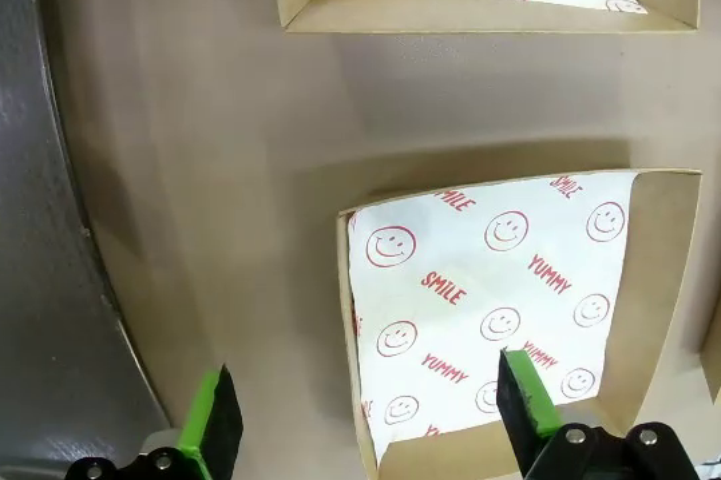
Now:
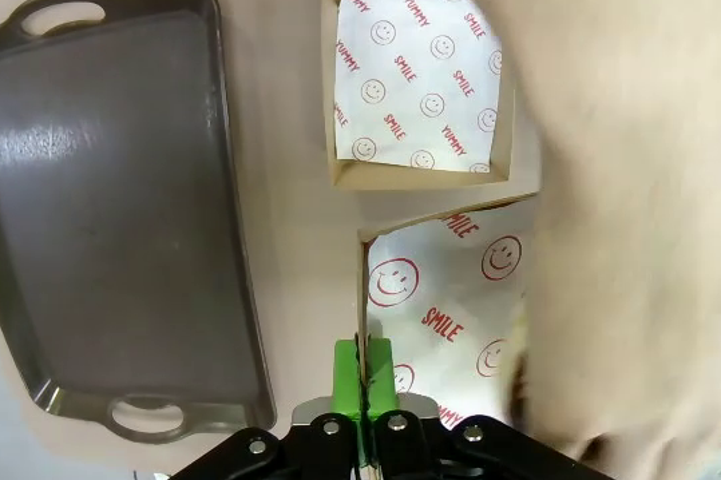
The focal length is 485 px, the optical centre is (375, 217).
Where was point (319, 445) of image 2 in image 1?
on the gripper
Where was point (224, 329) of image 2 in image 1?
[101, 378]
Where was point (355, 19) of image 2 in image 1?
out of view
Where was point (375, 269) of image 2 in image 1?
moved
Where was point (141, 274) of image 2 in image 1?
out of view
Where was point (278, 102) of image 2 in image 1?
out of view
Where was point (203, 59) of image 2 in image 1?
out of view
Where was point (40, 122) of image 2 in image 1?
out of view
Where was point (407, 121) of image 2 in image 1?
out of view
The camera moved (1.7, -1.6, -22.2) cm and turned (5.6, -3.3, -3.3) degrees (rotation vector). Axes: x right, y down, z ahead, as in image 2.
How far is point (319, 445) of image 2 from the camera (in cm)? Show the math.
In image 1: it moves with the camera, so can't triangulate
Depth ≈ 9.5 cm
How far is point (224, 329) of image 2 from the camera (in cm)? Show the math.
In image 1: (101, 378)
Lens distortion: too large to triangulate
Depth ≈ 40.6 cm
